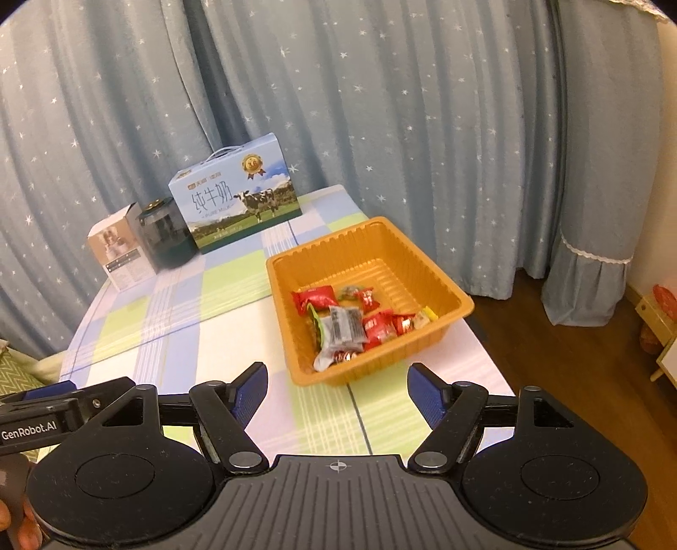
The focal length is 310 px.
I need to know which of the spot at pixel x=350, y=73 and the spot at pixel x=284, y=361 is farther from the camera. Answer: The spot at pixel x=350, y=73, I'd say.
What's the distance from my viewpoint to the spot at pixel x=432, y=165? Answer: It's 1.047 m away.
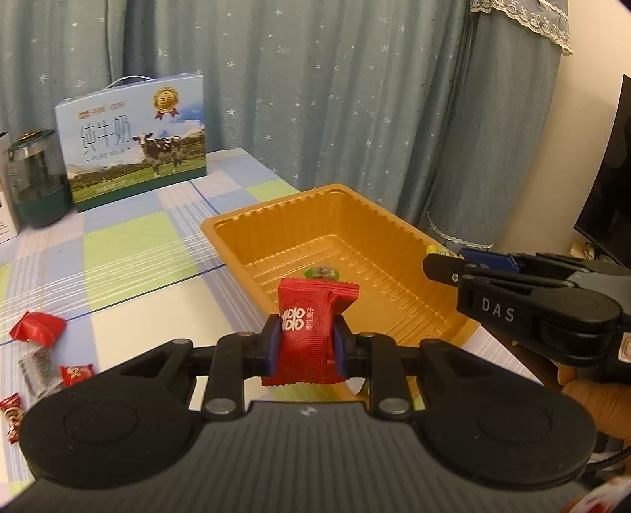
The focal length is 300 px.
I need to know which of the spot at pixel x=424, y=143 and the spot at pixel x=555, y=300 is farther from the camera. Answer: The spot at pixel x=424, y=143, I'd say.
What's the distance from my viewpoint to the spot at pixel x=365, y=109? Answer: It's 0.972 m away.
